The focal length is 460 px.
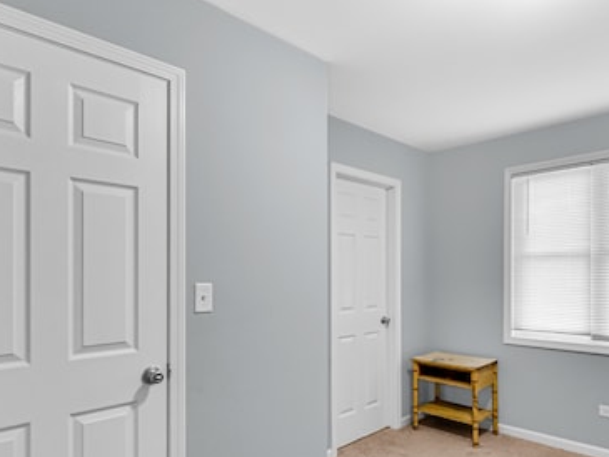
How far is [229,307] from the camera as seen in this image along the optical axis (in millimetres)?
2024

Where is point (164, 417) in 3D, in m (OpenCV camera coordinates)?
(-0.54, 0.74, 1.76)

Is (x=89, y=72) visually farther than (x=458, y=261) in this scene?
No

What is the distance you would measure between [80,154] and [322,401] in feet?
5.22

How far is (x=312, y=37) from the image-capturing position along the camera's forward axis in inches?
91.6

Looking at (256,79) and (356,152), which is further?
(356,152)

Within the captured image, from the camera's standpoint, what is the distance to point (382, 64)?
258cm

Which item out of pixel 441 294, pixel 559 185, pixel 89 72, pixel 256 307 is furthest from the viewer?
pixel 441 294

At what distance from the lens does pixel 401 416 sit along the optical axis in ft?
12.0

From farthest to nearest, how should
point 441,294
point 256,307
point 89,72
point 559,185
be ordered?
point 441,294
point 559,185
point 256,307
point 89,72

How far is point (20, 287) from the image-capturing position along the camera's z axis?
1.52 m

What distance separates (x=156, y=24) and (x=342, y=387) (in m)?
2.60

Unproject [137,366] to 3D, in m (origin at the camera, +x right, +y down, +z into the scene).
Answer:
(-0.61, 0.52, 1.73)

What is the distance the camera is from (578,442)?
2.99 metres

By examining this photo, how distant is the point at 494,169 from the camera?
12.2ft

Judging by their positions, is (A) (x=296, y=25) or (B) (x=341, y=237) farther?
(B) (x=341, y=237)

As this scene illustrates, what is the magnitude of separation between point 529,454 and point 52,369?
121 inches

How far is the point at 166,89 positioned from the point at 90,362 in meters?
1.06

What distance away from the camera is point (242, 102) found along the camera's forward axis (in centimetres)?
215

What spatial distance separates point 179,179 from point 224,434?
42.9 inches

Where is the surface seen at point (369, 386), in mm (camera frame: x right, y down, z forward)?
(536, 1288, 3564)

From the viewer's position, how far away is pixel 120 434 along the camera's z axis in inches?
65.6

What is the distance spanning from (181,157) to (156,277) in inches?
19.0
